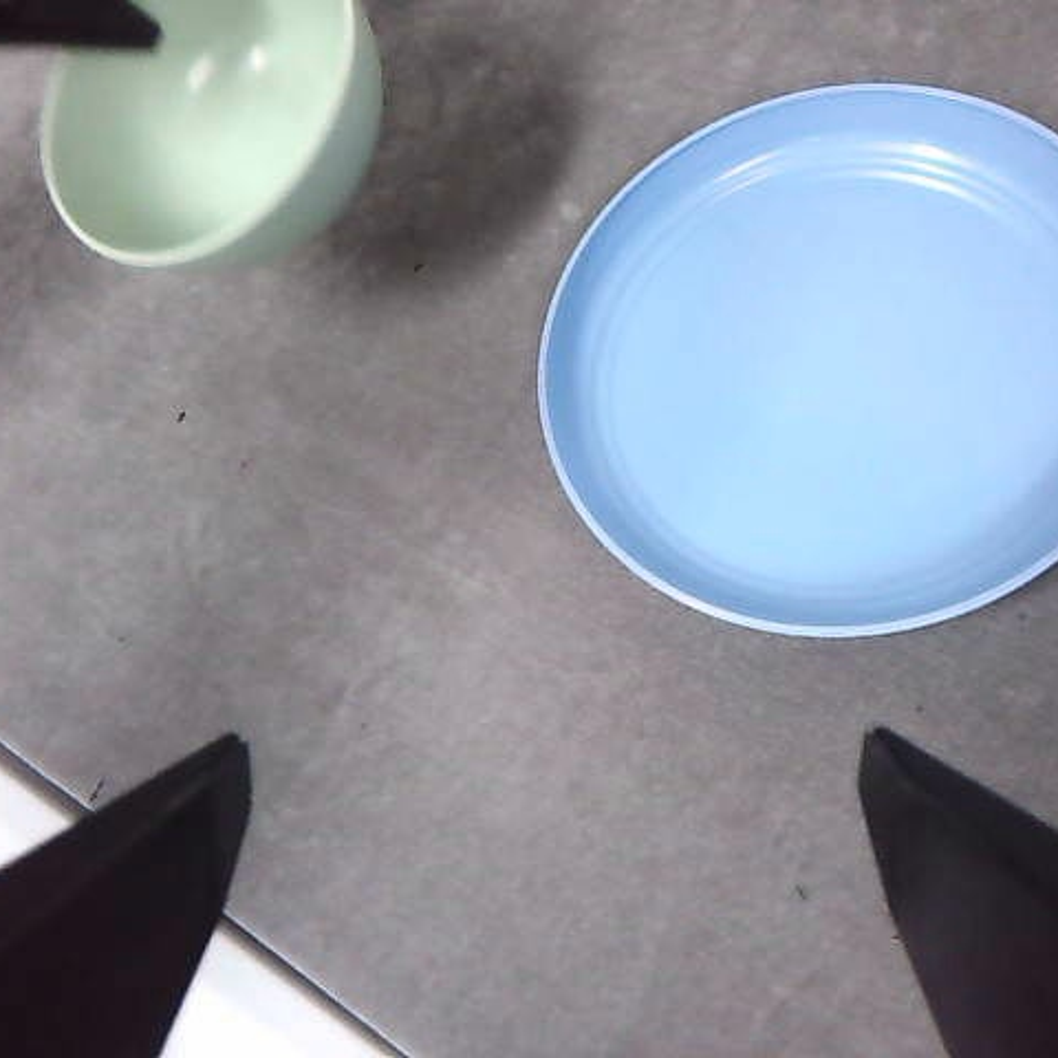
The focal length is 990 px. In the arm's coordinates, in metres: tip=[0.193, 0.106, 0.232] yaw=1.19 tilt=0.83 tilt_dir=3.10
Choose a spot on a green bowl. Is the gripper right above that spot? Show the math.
Green bowl: pixel (212, 148)
Going straight down, the gripper lands at: (783, 873)
Gap right in the image ≈ -0.192 m
Gap up in the image ≈ 0.269 m
Image right, in the arm's axes = (cos(yaw), sin(yaw)) = (cos(1.19), sin(1.19)) = (0.372, 0.928)
Image up, in the arm's axes = (-sin(yaw), cos(yaw)) = (-0.928, 0.372)
Move = gap right × image right + gap up × image up = -0.192 × (0.372, 0.928) + 0.269 × (-0.928, 0.372) = (-0.321, -0.078) m
Goal = tip + move = (0.193, 0.106) + (-0.321, -0.078) = (-0.128, 0.028) m
Distance to move = √((-0.321)² + (-0.078)²) = 0.330 m
Lined up (within 0.02 m)? 0.330 ≥ 0.02, so no
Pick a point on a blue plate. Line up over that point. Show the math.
Blue plate: pixel (854, 373)
Going straight down, the gripper lands at: (783, 873)
Gap right in the image ≈ 0.039 m
Gap up in the image ≈ 0.164 m
Image right, in the arm's axes = (cos(yaw), sin(yaw)) = (cos(1.19), sin(1.19)) = (0.372, 0.928)
Image up, in the arm's axes = (-sin(yaw), cos(yaw)) = (-0.928, 0.372)
Move = gap right × image right + gap up × image up = 0.039 × (0.372, 0.928) + 0.164 × (-0.928, 0.372) = (-0.138, 0.097) m
Goal = tip + move = (0.193, 0.106) + (-0.138, 0.097) = (0.055, 0.203) m
Distance to move = √((-0.138)² + 0.097²) = 0.169 m
Lined up already (within 0.02 m)? 0.169 ≥ 0.02, so no
